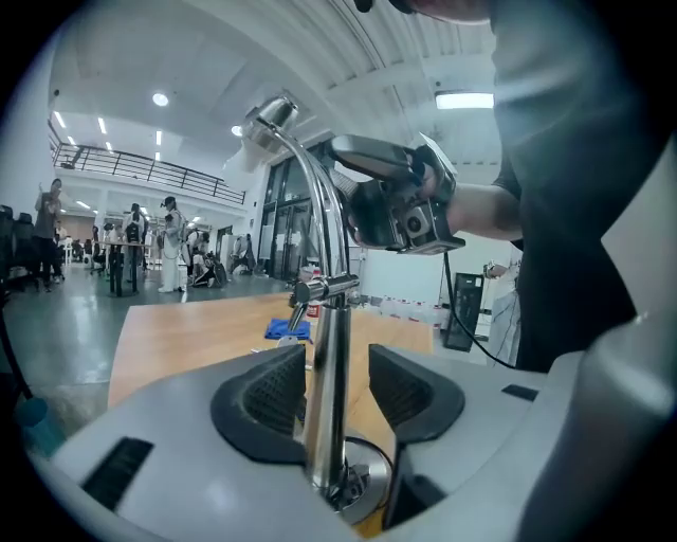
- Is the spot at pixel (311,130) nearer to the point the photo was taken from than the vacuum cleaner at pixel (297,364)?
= not in the image
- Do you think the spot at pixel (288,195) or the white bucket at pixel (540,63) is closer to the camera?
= can't see any white bucket
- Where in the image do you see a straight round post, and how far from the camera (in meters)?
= (330,402), 0.10 meters
